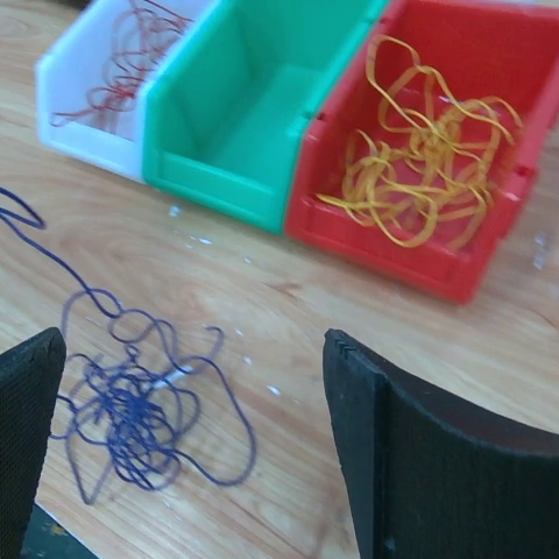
[INFO] the green plastic bin at (x=238, y=93) side relative to gripper (left/right): Right.
[INFO] fingertips → the white bin at (x=69, y=70): 351 mm.
[INFO] the green plastic bin at (x=238, y=93) approach-axis distance ahead of gripper: 315 mm.
[INFO] the red plastic bin at (x=504, y=49) L/R of the jaws: Right.
[INFO] fingers to the red plastic bin at (x=504, y=49) forward along the gripper's pointing direction: 239 mm.
